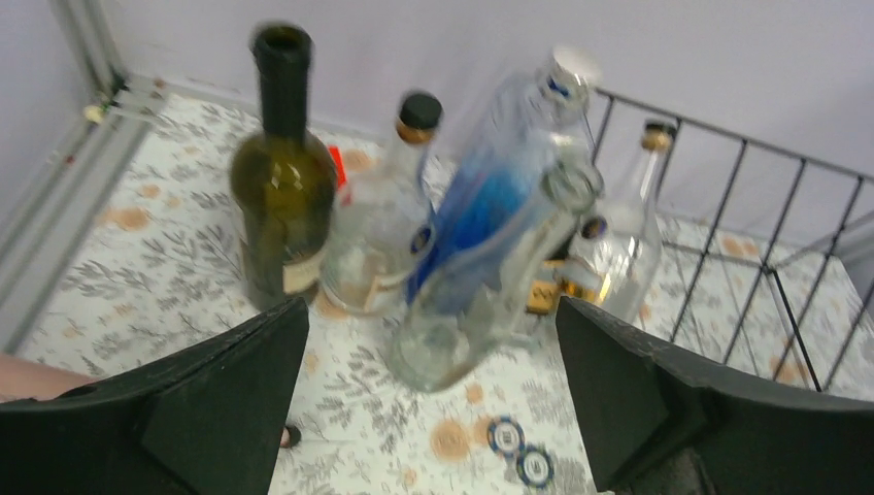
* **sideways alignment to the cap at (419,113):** left 1 centimeter
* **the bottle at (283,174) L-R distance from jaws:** left 10 centimeters
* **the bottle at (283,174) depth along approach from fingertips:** 14 centimeters
